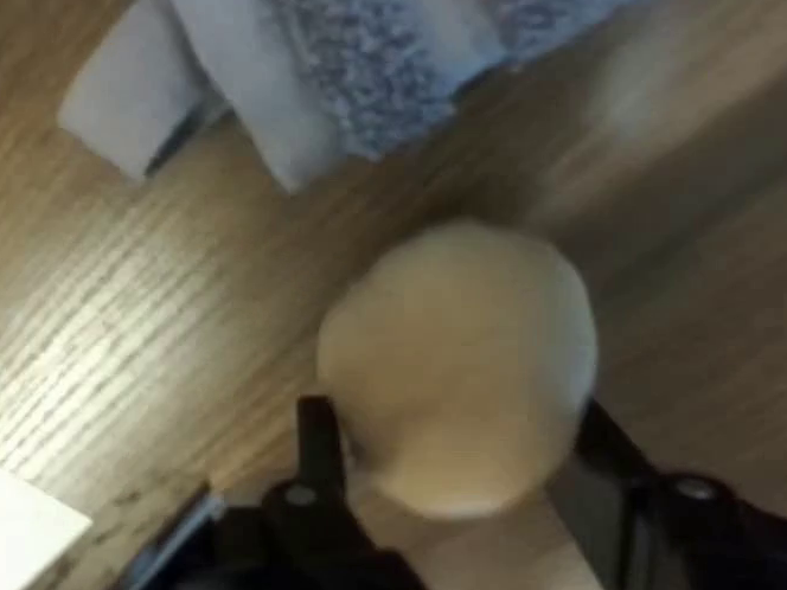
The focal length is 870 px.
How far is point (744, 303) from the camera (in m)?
0.172
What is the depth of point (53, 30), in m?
0.146
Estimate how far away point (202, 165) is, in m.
0.160
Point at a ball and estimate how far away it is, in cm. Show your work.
Location: (459, 366)
Endpoints: (322, 322), (584, 413)
Apparent size = √((584 - 322)² + (413 - 322)²) = 277 px
Actual size ≈ 5.0 cm
Depth = focal length × actual size / apparent size = 870 × 5.0 / 277 = 15.7 cm
